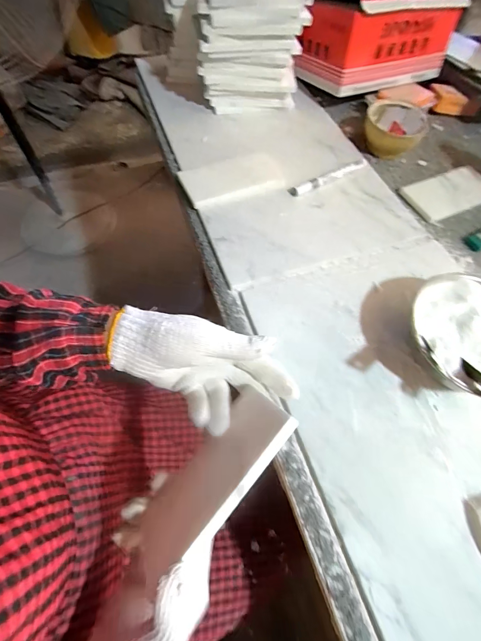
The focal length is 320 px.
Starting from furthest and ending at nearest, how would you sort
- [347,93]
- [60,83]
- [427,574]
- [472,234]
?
1. [60,83]
2. [347,93]
3. [472,234]
4. [427,574]

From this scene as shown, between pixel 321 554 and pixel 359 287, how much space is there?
0.30m

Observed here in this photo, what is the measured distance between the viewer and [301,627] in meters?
0.85

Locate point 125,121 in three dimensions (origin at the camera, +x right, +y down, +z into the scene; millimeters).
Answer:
(-652, -1129, 1823)

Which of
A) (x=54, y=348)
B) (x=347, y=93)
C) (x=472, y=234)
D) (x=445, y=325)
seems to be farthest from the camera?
(x=347, y=93)

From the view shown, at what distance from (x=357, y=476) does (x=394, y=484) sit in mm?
37

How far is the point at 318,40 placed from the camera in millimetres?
568

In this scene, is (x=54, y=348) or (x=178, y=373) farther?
(x=178, y=373)

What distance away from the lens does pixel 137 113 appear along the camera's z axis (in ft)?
6.09

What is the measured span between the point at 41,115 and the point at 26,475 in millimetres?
2287

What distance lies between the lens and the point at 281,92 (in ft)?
1.84

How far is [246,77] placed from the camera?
0.54 m

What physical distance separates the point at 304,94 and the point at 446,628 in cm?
78.6

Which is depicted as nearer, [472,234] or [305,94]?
[472,234]

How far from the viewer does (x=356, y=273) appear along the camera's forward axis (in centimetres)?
43.3

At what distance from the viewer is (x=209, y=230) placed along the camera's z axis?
0.46 metres

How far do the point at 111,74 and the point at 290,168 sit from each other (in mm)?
1908

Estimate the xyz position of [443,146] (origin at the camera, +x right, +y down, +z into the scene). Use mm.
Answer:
(378, -323, 598)

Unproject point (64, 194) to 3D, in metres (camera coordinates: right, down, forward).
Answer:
(-0.845, -0.608, 1.542)

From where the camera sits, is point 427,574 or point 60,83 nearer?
point 427,574

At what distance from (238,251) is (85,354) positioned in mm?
245

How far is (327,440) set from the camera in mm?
328

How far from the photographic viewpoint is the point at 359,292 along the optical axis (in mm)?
416
